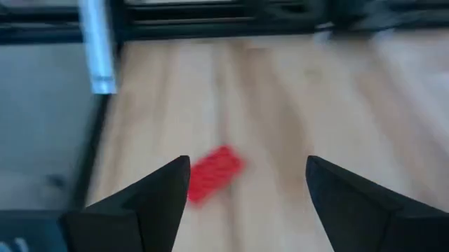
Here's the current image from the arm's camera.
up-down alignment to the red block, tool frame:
Down: 2.4 inches.
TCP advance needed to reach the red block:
3.9 inches.
